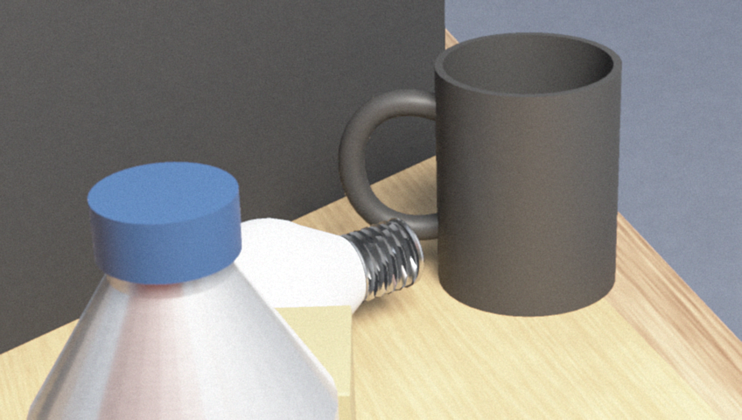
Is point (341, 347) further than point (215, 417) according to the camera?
Yes

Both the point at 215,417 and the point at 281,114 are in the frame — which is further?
the point at 281,114

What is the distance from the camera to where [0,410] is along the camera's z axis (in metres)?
0.582

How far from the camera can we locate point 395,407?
57.6cm

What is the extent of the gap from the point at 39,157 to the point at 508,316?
0.586 ft

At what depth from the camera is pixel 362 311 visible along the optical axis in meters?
0.638

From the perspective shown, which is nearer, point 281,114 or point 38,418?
point 38,418

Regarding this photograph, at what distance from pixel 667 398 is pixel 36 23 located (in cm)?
24.9

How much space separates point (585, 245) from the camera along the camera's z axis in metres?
0.624

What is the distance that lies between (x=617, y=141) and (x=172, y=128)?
166 millimetres

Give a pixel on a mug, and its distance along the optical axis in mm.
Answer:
(512, 171), 606 mm

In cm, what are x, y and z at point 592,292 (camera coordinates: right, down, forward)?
(8.2, 3.1, 63.5)

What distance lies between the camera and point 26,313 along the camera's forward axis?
0.621m

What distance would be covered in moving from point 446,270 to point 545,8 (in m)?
3.103

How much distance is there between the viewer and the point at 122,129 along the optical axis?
0.630m

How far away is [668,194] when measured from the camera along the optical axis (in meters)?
2.809

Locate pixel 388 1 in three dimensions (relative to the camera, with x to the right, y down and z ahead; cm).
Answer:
(0.7, -8.7, 71.7)

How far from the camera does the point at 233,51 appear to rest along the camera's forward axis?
660 millimetres
